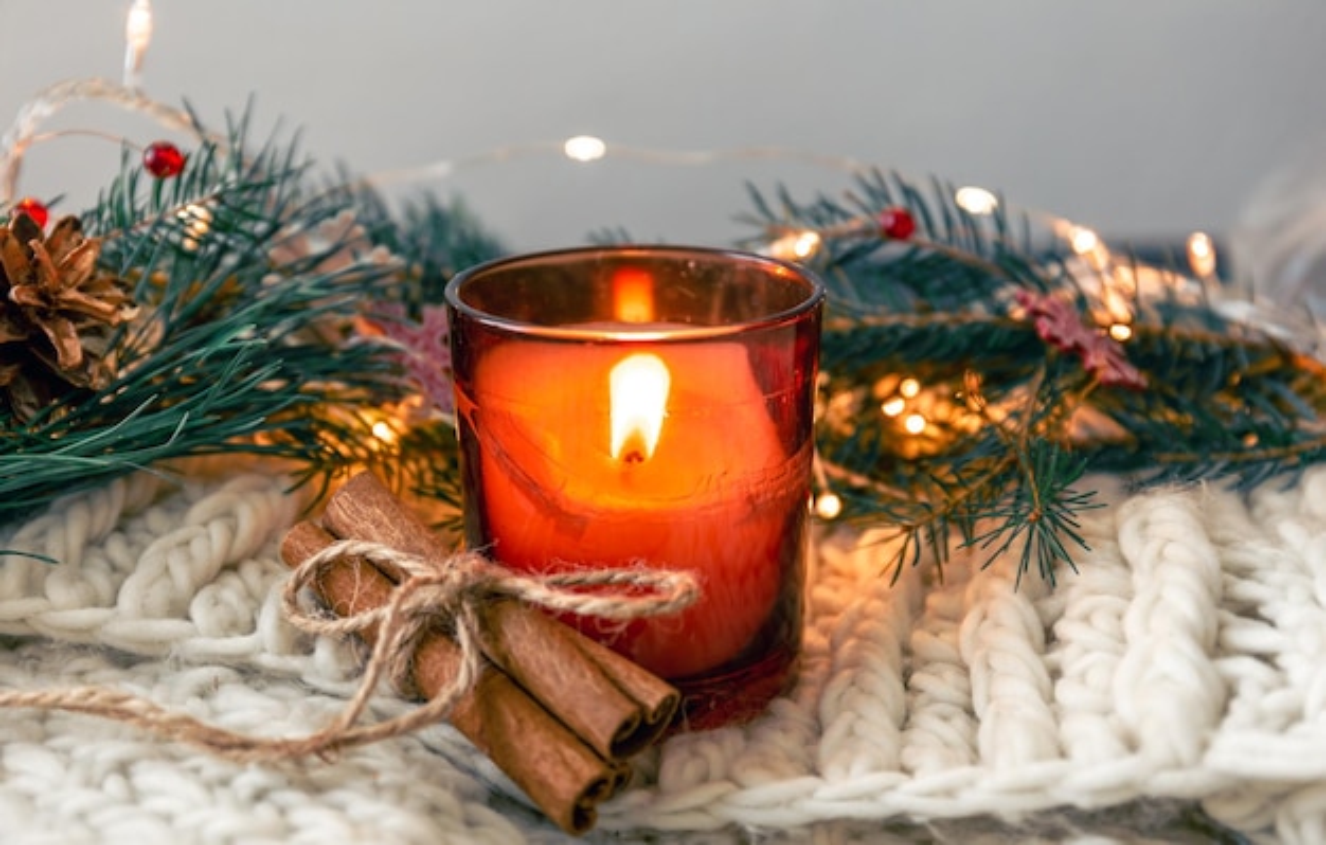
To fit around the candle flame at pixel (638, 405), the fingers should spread 0.010m.
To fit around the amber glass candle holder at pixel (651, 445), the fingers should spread 0.073m.
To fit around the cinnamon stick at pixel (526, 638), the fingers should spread 0.012m.
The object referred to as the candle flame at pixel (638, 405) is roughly 0.020m long.
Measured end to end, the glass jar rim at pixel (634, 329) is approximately 0.075m.
